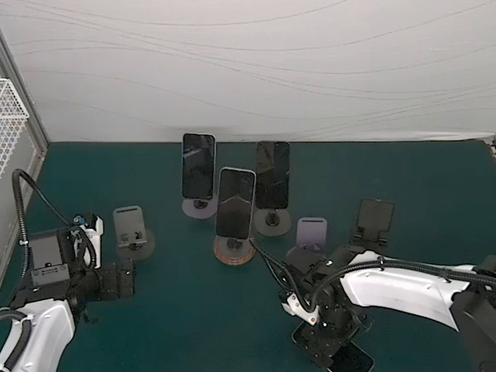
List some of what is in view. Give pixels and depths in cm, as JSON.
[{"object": "wooden base phone stand", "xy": [233, 252], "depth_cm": 103.7}, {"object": "pink-edged phone", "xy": [237, 189], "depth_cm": 94.4}, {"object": "grey phone stand", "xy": [135, 242], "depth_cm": 99.5}, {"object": "back right dark phone", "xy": [273, 162], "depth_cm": 100.8}, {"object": "grey round stand back", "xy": [269, 223], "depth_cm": 109.6}, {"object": "purple phone stand", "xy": [310, 230], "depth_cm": 95.6}]
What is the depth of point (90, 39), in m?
1.040
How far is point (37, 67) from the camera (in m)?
1.091
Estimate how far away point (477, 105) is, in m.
1.199
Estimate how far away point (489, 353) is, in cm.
49.8
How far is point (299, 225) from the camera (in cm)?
95.6
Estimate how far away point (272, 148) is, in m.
1.009
